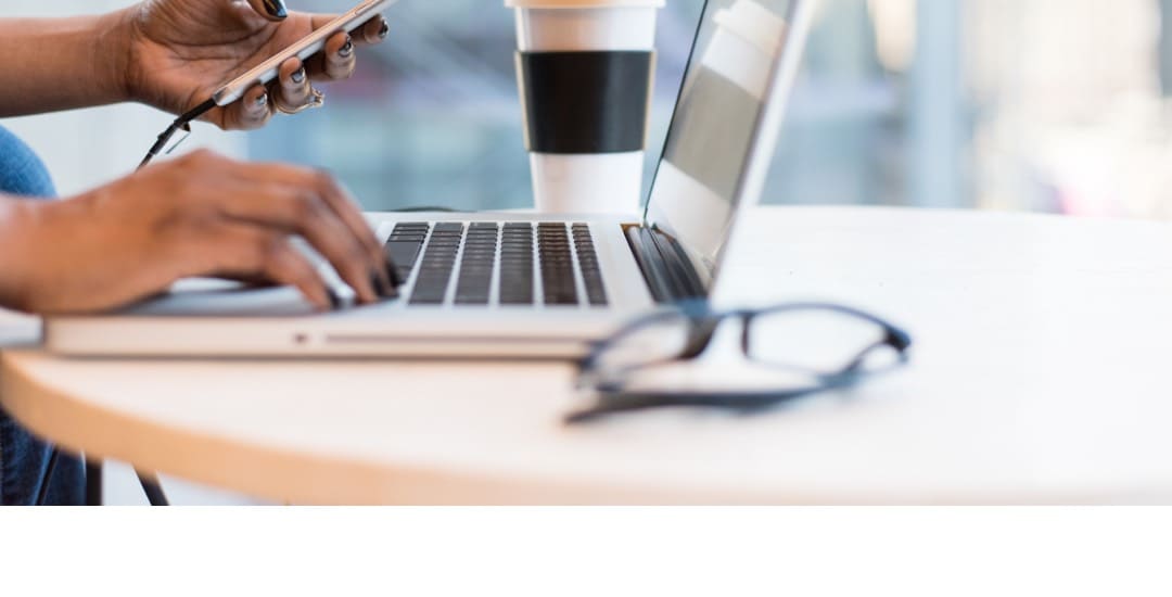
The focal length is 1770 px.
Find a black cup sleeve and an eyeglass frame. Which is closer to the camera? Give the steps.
Black cup sleeve: at (585, 100), depth ≈ 121.6 cm
Eyeglass frame: at (704, 343), depth ≈ 70.3 cm
Compare the depths: 70.3 < 121.6
Closer: eyeglass frame
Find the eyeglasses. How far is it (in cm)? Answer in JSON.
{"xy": [765, 361], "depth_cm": 73.9}
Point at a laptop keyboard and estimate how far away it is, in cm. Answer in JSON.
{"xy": [498, 264], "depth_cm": 85.5}
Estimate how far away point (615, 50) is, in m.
1.207
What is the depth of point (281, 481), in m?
0.629
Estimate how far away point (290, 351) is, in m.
0.721
